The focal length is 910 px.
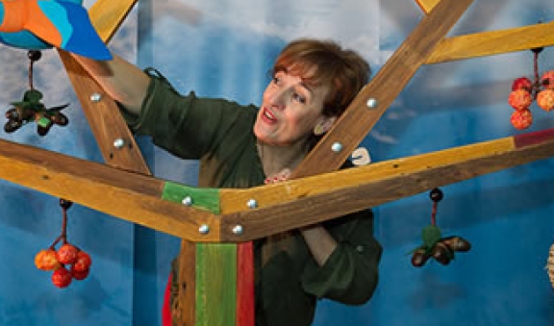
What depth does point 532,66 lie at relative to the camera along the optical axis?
233 cm

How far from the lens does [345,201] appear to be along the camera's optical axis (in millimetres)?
1489

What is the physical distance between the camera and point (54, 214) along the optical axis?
86.6 inches

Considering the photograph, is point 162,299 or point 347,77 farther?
point 162,299

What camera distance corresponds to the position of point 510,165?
5.09ft

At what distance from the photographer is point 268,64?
7.34ft

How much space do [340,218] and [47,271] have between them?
89 cm

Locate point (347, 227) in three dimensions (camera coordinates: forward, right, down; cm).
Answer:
(163, 13, 11)

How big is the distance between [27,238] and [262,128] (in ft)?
2.77

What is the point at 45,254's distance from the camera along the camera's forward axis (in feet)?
5.30

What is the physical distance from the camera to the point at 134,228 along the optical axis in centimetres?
222

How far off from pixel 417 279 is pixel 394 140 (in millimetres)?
356

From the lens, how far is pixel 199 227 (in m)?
1.46

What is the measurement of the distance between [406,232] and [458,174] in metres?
0.82

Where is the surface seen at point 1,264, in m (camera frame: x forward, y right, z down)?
(2.17, -0.66, 0.24)

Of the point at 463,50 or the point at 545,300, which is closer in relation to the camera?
the point at 463,50

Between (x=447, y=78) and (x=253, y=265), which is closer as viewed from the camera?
(x=253, y=265)

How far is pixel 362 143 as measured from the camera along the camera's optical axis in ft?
7.56

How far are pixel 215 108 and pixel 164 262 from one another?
0.69m

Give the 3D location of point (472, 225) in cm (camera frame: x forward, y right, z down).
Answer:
(233, 49, 16)

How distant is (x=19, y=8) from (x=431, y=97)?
130cm
